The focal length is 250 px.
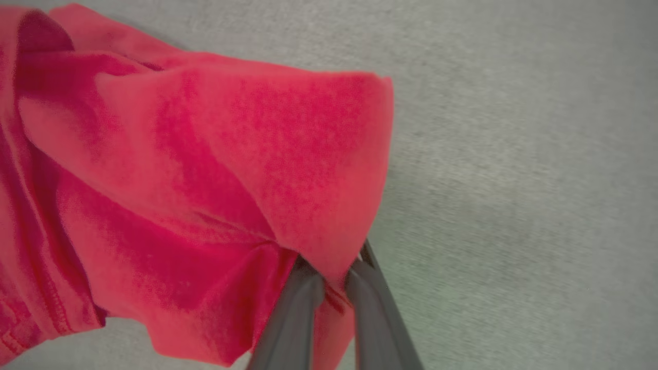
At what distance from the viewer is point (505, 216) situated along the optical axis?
15.1 centimetres

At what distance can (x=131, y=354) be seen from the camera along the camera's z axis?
0.15m

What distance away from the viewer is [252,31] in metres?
0.17

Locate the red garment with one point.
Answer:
(216, 169)

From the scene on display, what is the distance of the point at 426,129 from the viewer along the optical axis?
0.513 ft

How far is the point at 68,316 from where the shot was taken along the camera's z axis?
128mm

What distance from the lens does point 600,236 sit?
5.89 inches

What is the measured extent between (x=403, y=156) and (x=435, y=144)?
2.2 centimetres

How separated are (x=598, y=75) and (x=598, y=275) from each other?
0.14 m

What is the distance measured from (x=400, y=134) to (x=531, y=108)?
0.09 m

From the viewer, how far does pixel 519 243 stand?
0.15 meters

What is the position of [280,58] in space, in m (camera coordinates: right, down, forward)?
(-0.030, -0.080, 0.162)

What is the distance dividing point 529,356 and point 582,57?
20.1cm

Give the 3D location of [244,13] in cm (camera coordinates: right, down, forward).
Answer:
(-5.6, -11.4, 16.8)

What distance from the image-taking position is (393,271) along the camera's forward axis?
14.8 cm
